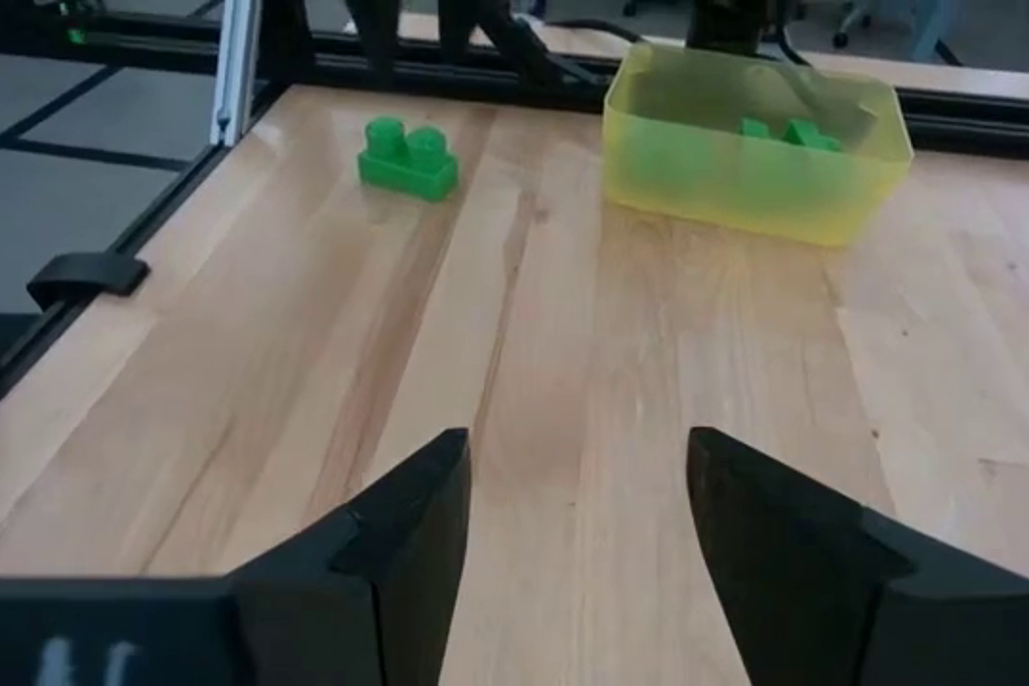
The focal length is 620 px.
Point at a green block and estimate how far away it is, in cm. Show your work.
Position in the image: (406, 162)
Edges: (367, 146), (457, 171)
Size in the image = sqrt((457 - 367)**2 + (171 - 146)**2) = 93 px
Actual size ~ 6.2 cm
Depth = focal length * actual size / size in the image = 620 * 6.2 / 93 = 41.3 cm
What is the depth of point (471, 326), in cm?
33.5
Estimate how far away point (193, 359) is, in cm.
31.4
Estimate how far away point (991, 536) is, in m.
0.26
